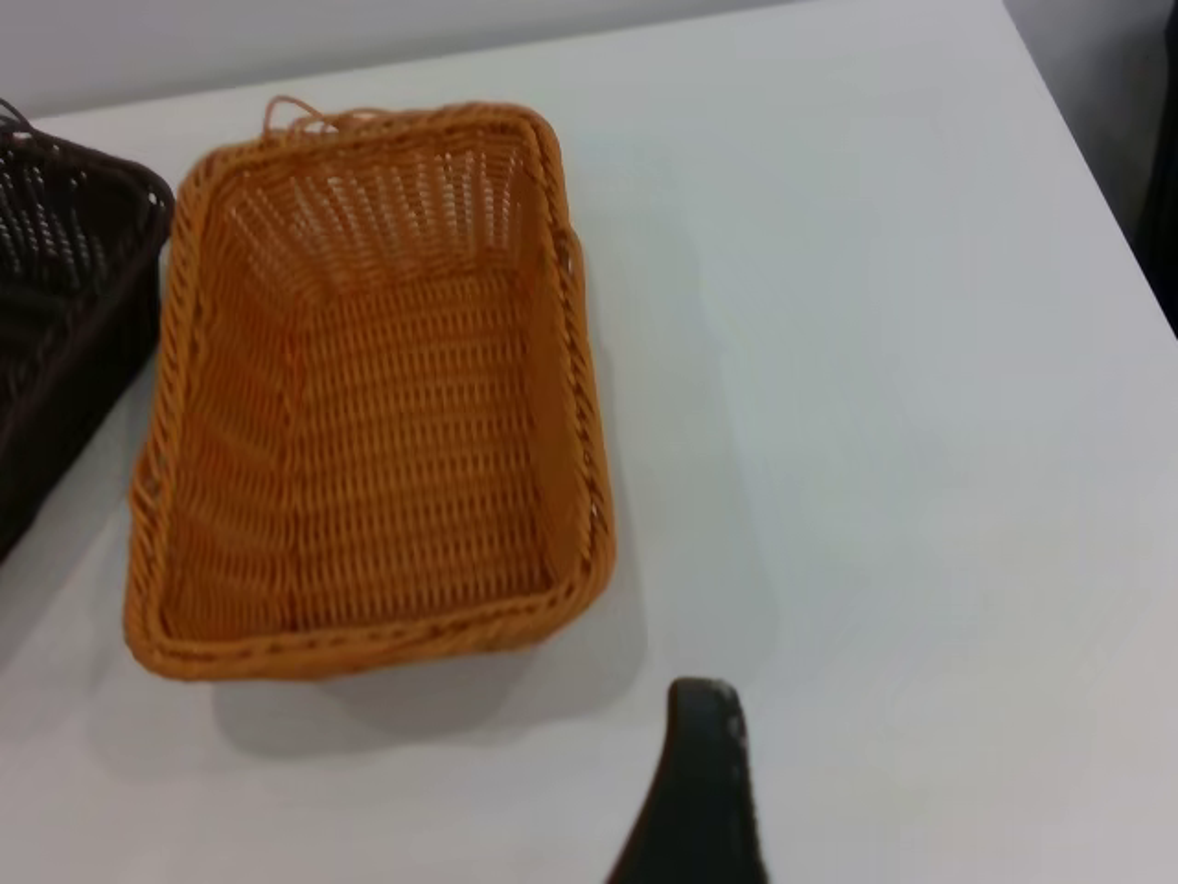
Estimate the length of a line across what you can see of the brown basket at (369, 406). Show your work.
Physical size ≈ 20.3 cm
Opposite edges: (157, 389), (595, 389)
Size in the image = 595 - 157 = 438 px
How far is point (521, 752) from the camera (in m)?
0.481
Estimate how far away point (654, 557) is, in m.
0.525
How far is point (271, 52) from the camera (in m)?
0.776
